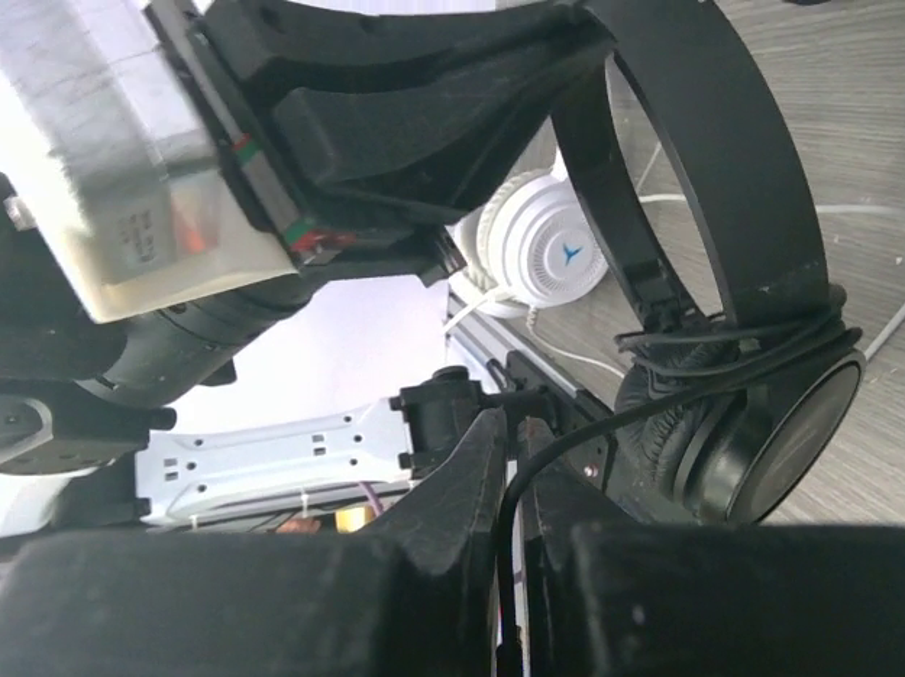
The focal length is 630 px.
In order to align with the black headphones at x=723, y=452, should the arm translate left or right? Right
